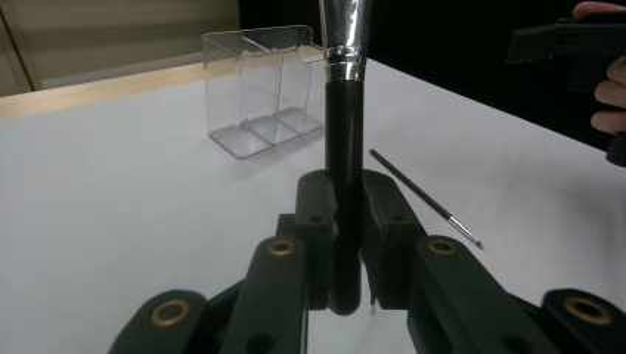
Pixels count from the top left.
> what is distance of the organiser seen at column 259, row 95 to the camera
Measure in mm. Just the number.
279
> How far does the camera sit from the handle seen at column 344, row 168? Measure in mm. Just the number.
84
> If I'm looking through this camera, how far away is the thin brush seen at column 424, row 195? Measure in mm. Just the number.
306
> How distant is the handle seen at column 344, row 168 from the organiser seen at column 259, row 95? Measure in mm. Just the number.
214
> Which is farther from the spot the photo was taken from, the spot at pixel column 440, row 73 or the spot at pixel column 513, row 207?
spot at pixel column 440, row 73
> Compared to the spot at pixel column 19, row 279, how much farther from the lens is the spot at pixel column 374, row 101? Measure in mm. Just the number.
281
> Could you check which is nearer to the camera, the spot at pixel column 322, row 114 or the spot at pixel column 65, row 78?
spot at pixel column 322, row 114
